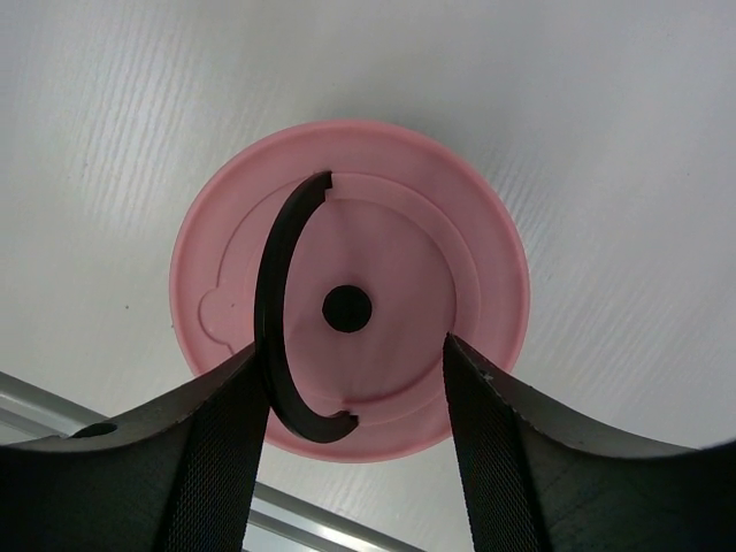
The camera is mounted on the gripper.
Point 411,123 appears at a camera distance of 204 mm.
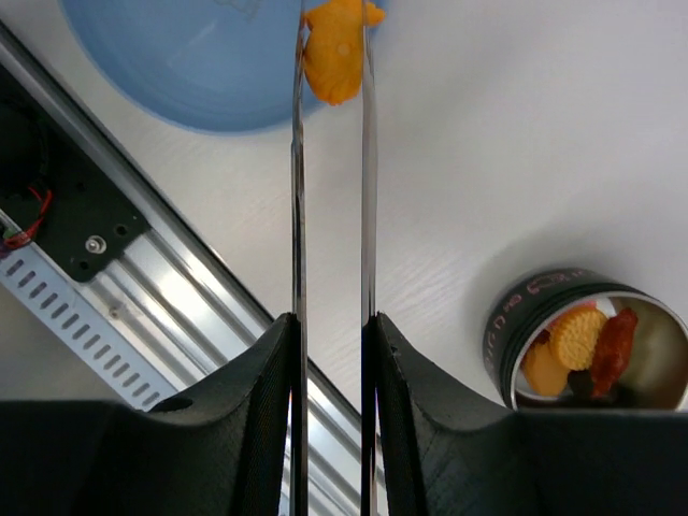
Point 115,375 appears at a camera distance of 331 mm.
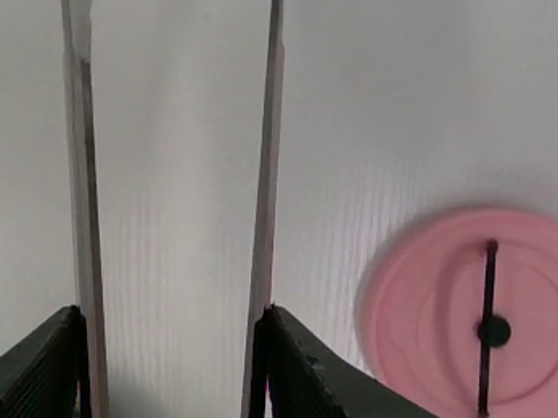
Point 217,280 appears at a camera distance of 333 mm.
